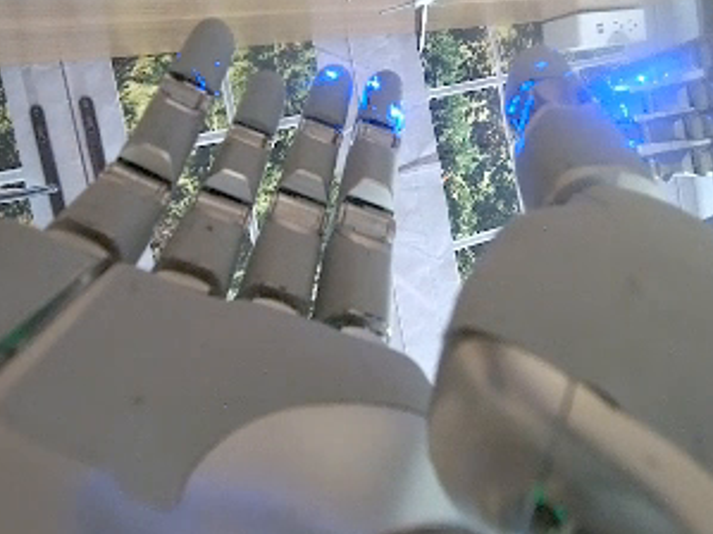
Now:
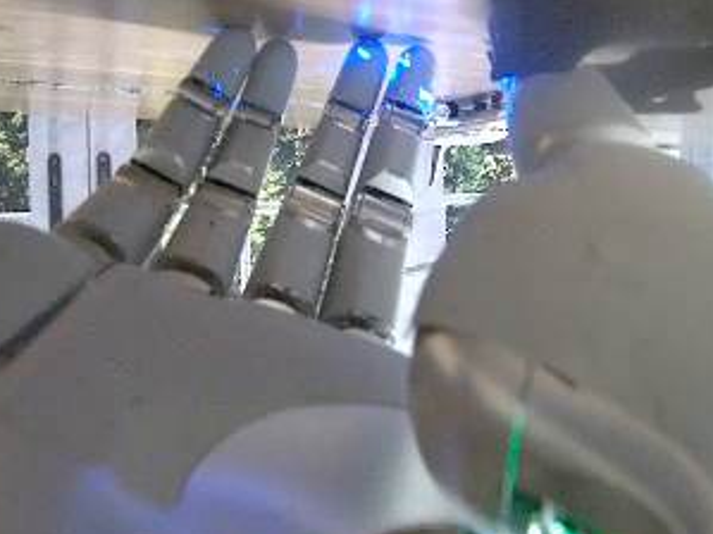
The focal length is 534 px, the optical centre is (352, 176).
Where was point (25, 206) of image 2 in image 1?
[15, 162]
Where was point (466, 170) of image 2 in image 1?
[443, 62]
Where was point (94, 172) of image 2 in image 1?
[78, 118]
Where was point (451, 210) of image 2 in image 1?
[435, 103]
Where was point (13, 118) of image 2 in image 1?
out of view
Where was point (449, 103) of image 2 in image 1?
out of view
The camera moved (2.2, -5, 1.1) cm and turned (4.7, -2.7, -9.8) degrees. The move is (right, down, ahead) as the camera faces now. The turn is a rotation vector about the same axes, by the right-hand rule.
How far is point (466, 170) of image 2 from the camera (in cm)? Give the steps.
In image 1: (443, 62)
Lens distortion: small, but non-square pixels can throw off triangulation
Estimated depth ≈ 70.7 cm
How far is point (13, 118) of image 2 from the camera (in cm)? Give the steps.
In image 1: out of view, so can't triangulate
Estimated depth ≈ 51.9 cm
